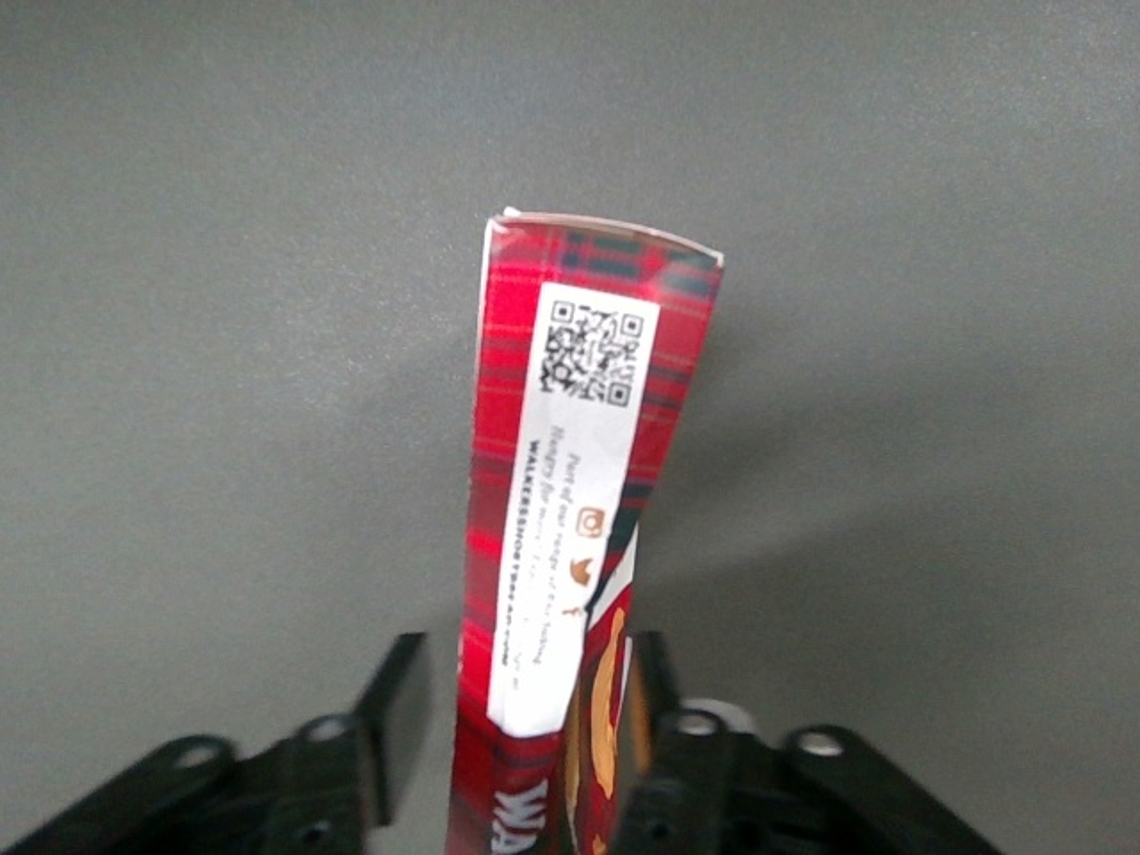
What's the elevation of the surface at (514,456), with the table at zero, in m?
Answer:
about 0.099 m
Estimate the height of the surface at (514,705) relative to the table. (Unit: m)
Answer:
about 0.098 m
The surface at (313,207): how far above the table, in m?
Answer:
about 0.000 m
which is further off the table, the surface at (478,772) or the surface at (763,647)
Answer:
the surface at (478,772)
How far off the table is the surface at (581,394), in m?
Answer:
about 0.100 m
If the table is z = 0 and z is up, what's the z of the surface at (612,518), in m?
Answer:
about 0.098 m
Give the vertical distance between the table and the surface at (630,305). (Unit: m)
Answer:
about 0.101 m
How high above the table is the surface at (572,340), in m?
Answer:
about 0.101 m
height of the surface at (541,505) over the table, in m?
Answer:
about 0.099 m
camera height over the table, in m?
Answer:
about 0.216 m
